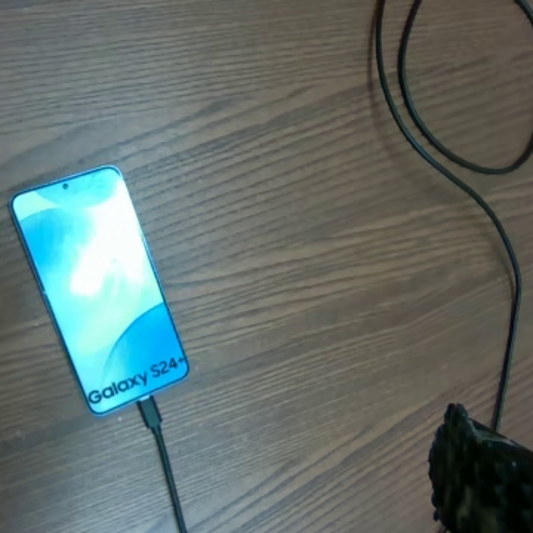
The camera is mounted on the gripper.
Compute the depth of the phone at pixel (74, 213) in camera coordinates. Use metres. About 0.32 m from the camera.
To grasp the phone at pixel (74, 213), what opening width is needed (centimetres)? Something like 7 cm.
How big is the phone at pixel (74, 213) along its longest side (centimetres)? Around 16 cm, longest side.
